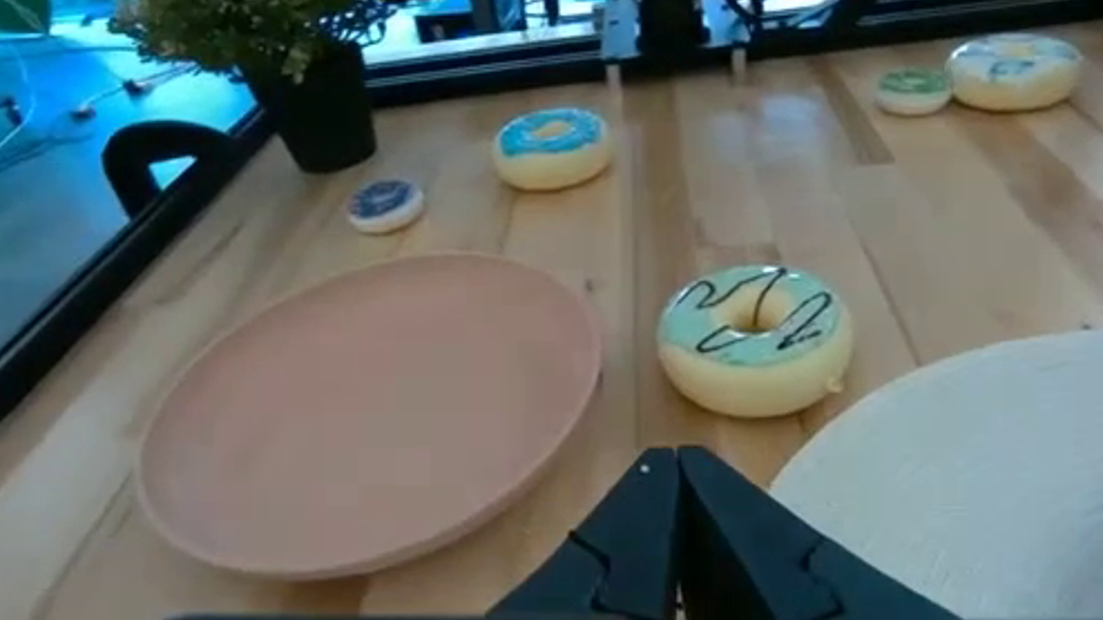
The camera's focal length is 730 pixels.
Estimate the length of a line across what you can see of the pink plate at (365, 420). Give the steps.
True size ~ 19.1 cm
Edges: (143, 504), (596, 334)
Size in the image = sqrt((596 - 143)**2 + (504 - 334)**2) = 484 px
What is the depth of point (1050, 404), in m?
0.28
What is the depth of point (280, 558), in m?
0.26
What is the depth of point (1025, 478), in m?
0.26
